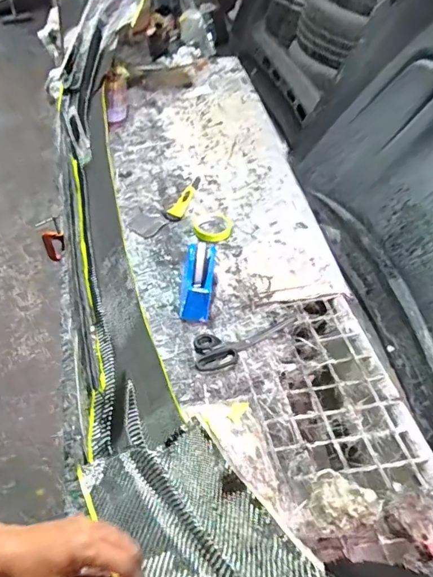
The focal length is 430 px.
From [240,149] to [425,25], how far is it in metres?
0.91

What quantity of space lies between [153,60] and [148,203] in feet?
2.80

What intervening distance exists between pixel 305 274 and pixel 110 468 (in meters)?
0.66

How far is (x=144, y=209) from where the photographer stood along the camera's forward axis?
3.818 ft

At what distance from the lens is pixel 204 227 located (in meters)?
1.13

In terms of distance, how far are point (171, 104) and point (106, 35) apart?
28.4 cm

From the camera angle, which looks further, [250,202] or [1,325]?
[1,325]

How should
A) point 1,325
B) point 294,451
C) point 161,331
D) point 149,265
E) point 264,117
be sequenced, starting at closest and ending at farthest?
point 294,451, point 161,331, point 149,265, point 264,117, point 1,325

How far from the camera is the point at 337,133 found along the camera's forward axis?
2125 mm

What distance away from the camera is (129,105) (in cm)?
152.1

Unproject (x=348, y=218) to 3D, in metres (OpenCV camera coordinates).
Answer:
(0.537, -0.276, 1.983)

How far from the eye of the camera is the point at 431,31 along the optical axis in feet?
5.83

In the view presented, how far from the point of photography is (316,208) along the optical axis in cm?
211.2

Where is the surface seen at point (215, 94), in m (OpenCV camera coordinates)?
(-0.021, -0.654, 1.614)

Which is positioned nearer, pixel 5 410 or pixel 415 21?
pixel 5 410

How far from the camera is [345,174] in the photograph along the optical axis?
2120mm

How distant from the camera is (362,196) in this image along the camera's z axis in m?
1.95

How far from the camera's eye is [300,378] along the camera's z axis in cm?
86.4

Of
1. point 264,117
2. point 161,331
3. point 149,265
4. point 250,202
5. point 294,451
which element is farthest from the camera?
point 264,117

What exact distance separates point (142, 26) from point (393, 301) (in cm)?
145.8

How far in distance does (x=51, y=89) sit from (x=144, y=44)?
16.39 inches

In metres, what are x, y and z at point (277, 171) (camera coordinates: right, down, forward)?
(0.157, -0.316, 1.303)

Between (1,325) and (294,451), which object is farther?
(1,325)
